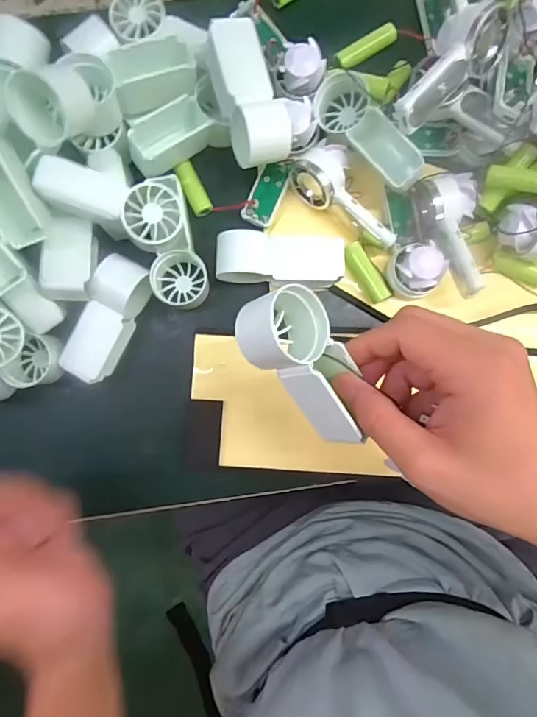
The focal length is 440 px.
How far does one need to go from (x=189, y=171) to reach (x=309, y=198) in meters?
0.095

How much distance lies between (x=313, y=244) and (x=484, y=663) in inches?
11.83

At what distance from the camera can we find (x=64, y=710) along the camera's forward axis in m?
0.262

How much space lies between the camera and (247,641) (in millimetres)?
410

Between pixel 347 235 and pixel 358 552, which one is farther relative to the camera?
pixel 358 552

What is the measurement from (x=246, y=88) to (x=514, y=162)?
0.648 ft

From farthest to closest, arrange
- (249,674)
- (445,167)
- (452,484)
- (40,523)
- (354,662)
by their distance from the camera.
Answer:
(249,674), (445,167), (354,662), (40,523), (452,484)

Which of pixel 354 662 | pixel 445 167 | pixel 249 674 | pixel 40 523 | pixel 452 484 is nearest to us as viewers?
pixel 452 484

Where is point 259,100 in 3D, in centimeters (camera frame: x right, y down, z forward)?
(-0.6, -17.5, 29.7)

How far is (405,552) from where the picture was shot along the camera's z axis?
42.2 centimetres

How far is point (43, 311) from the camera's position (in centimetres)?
31.8

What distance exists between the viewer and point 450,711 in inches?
9.91

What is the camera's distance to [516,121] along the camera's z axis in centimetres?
29.5

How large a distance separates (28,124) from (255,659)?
47.2 centimetres

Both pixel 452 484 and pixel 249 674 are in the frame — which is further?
pixel 249 674

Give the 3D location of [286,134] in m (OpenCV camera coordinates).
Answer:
(0.012, -0.152, 0.297)

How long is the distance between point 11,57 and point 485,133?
0.345 m

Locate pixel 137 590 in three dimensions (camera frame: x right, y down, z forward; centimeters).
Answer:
(-27.7, 48.9, 92.5)

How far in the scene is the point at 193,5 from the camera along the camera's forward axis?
1.145 ft

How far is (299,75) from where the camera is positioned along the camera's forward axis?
12.49 inches

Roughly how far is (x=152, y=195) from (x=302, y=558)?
0.361m

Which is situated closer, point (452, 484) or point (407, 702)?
point (452, 484)

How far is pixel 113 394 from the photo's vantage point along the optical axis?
0.348 metres
